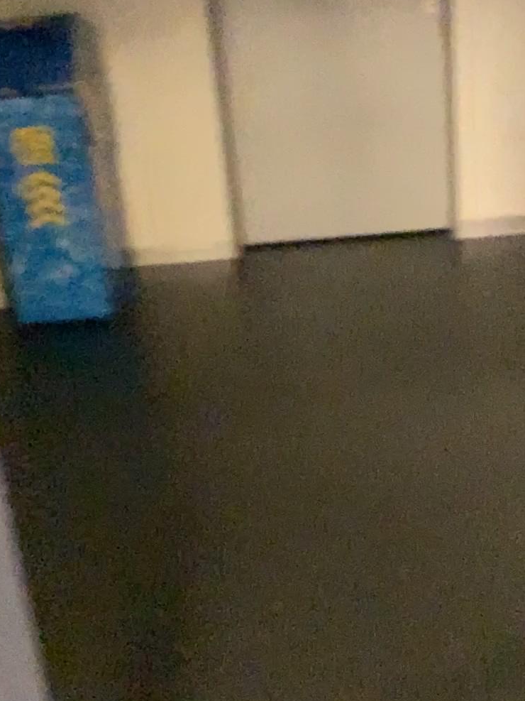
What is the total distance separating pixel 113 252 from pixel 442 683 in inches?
121

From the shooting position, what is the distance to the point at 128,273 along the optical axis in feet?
15.7

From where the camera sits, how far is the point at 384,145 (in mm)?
4842

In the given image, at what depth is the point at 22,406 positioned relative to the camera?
3.61m

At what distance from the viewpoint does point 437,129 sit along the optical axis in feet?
15.7

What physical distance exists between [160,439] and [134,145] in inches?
71.1

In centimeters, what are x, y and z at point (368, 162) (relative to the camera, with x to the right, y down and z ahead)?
(45, -81, 487)

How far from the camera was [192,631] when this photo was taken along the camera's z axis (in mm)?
2426

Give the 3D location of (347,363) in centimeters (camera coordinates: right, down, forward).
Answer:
(27, 5, 369)

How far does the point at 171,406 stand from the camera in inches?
139

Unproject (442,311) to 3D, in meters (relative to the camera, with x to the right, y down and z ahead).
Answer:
(0.64, -0.14, 4.06)

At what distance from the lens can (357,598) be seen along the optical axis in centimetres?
248

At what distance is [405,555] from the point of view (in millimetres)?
2620

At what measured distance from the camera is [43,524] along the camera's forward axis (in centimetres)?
291
